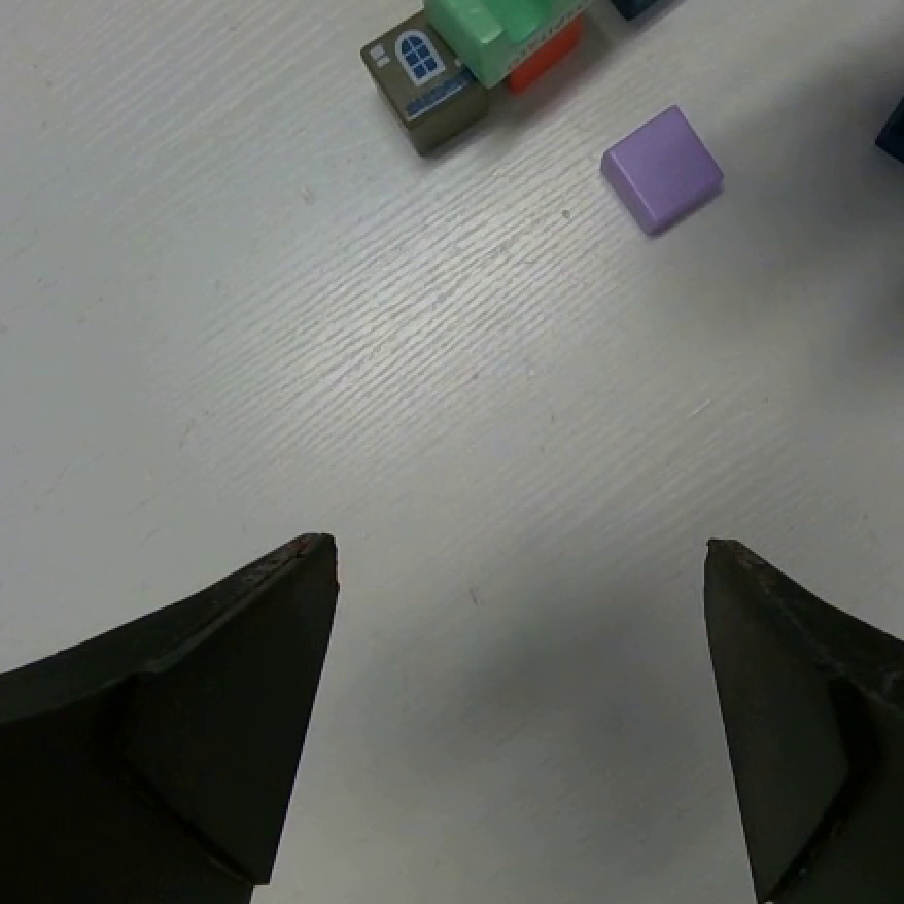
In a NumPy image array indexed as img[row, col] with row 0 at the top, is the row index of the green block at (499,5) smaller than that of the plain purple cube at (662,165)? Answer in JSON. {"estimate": "yes"}
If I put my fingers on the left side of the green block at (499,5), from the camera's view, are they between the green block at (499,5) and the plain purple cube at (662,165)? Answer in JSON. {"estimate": "no"}
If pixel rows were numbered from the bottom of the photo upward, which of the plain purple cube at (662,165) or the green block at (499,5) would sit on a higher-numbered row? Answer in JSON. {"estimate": "the green block"}
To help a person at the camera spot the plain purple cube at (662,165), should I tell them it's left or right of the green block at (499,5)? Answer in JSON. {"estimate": "right"}
